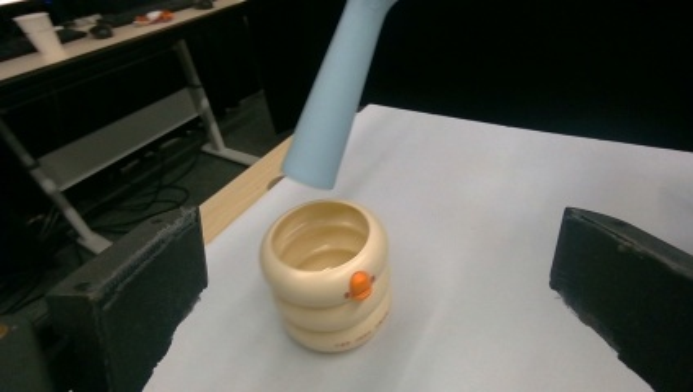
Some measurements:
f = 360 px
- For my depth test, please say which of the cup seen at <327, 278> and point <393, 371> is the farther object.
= point <393, 371>
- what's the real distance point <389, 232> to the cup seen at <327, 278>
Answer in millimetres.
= 177
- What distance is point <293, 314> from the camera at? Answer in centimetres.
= 27.4
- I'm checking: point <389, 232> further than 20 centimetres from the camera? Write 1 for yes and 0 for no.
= 1
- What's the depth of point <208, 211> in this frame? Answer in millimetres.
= 512
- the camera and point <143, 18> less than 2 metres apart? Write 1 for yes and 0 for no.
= 1
